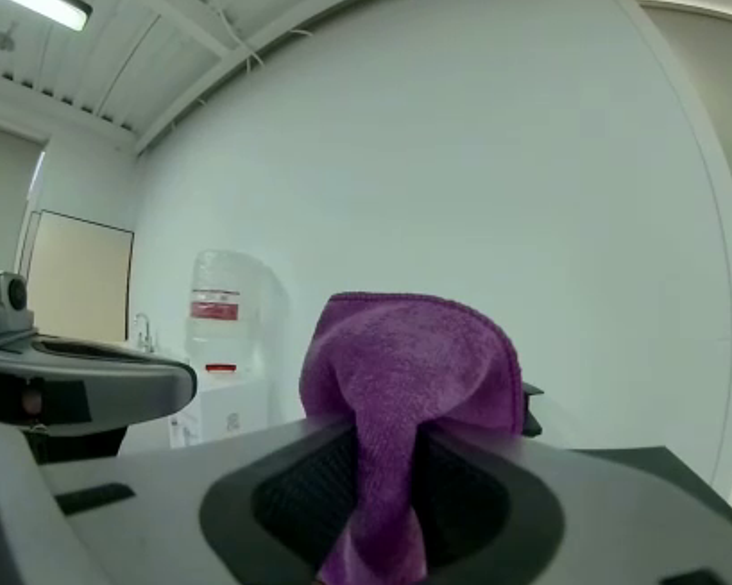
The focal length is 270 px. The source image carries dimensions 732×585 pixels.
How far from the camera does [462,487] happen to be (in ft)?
0.219

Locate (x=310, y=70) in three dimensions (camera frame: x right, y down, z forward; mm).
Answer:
(-319, -1200, 1203)

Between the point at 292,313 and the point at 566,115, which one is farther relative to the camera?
the point at 292,313

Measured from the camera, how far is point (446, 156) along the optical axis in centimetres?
79.8

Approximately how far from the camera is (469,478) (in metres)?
0.064

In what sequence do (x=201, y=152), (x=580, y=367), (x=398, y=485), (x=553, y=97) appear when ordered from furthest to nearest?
(x=201, y=152), (x=553, y=97), (x=580, y=367), (x=398, y=485)

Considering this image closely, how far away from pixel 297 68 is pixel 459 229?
1387mm

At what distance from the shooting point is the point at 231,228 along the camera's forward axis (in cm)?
132.2

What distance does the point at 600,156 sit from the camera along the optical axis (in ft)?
1.863

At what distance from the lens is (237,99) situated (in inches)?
61.33

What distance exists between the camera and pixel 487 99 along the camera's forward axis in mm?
740

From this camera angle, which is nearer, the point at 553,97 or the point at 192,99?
the point at 553,97

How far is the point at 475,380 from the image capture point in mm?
95

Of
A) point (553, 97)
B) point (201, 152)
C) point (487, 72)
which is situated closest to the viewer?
point (553, 97)

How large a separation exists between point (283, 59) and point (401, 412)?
2.057m

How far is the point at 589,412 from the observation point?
0.544m

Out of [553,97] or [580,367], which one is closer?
[580,367]

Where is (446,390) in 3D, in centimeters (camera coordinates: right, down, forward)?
(2.8, 3.6, 9.2)

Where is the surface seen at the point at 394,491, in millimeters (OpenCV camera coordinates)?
(10, 73, 87)

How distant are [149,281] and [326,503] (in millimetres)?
2523

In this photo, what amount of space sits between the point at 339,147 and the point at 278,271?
569mm

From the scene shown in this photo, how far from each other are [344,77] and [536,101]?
2.849 feet

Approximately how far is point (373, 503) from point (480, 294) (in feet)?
2.309
